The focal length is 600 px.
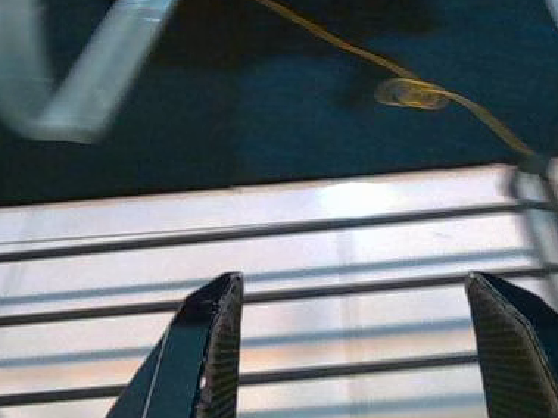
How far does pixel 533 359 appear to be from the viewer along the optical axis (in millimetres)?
81

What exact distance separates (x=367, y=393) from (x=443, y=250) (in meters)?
0.236

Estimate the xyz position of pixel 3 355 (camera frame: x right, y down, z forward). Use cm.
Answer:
(-38.1, 20.3, 84.8)

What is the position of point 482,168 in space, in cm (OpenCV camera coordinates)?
(31.7, -6.3, 92.6)

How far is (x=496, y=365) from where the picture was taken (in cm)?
9.5

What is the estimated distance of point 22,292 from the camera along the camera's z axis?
91.4 cm

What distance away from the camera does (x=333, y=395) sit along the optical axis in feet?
2.437

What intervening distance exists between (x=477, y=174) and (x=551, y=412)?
89.2cm

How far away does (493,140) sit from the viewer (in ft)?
3.143

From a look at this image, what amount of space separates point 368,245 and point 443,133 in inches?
10.04

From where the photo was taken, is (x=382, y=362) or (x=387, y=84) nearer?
(x=382, y=362)

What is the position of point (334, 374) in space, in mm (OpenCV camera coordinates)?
(71, 209, 756)

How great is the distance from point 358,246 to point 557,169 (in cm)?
33.2

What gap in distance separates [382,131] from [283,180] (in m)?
0.190

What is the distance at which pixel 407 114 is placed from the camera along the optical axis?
1028 mm

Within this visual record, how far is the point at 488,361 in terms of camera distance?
0.101 m

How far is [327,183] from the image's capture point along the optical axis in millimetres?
958

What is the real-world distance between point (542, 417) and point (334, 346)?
72.6 cm

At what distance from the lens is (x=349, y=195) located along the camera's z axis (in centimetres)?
93.4
